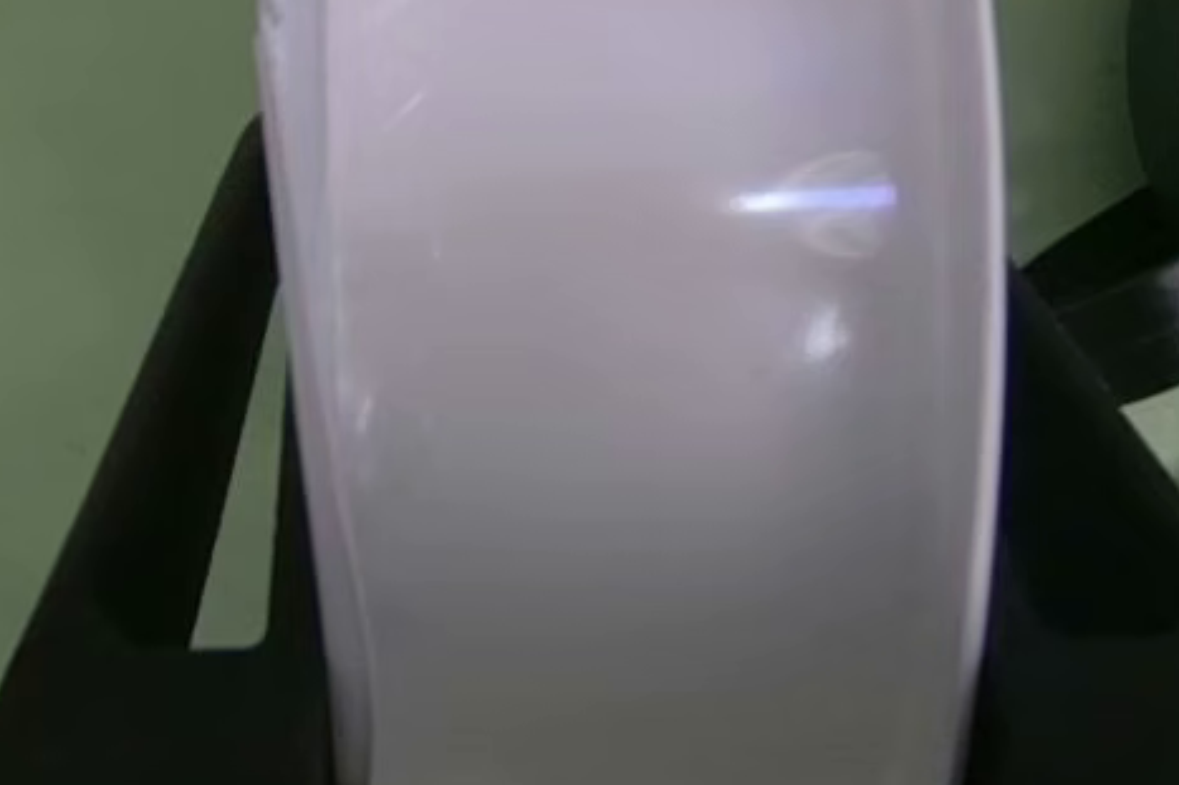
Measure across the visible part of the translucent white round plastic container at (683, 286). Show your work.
Actual size ~ 3.5 cm
Edge pixels: (285, 289), (1004, 285)
Apparent size = sqrt((1004 - 285)**2 + (289 - 285)**2) = 719 px
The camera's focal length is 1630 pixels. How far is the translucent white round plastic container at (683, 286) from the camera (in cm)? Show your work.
Depth = focal length * actual size / apparent size = 1630 * 3.5 / 719 = 7.9 cm
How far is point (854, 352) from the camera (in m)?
0.079
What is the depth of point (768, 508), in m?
0.079
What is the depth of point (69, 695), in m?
0.076
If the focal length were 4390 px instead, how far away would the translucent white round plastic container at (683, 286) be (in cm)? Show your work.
Depth = focal length * actual size / apparent size = 4390 * 3.5 / 719 = 21.4 cm
